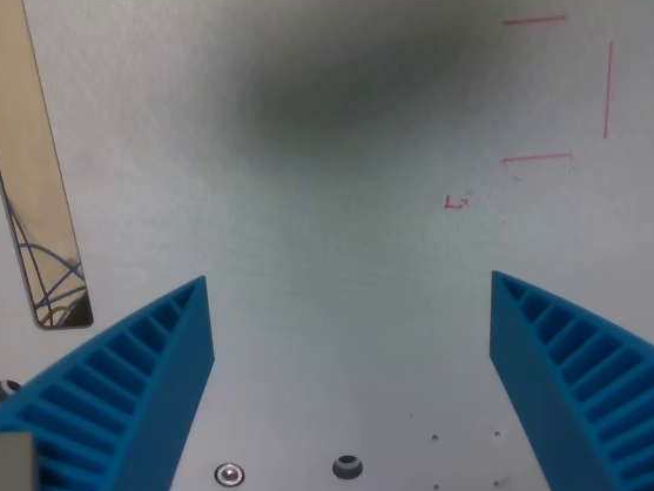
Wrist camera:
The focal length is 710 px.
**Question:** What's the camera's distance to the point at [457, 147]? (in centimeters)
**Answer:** 33.3

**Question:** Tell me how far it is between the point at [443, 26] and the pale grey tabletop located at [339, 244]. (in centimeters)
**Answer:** 11.3

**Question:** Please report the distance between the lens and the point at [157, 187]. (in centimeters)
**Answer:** 34.0

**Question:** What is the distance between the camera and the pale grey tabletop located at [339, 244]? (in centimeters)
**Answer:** 35.1

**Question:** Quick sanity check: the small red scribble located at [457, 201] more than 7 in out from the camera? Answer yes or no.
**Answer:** yes

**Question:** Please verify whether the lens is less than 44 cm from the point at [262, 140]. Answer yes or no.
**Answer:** yes

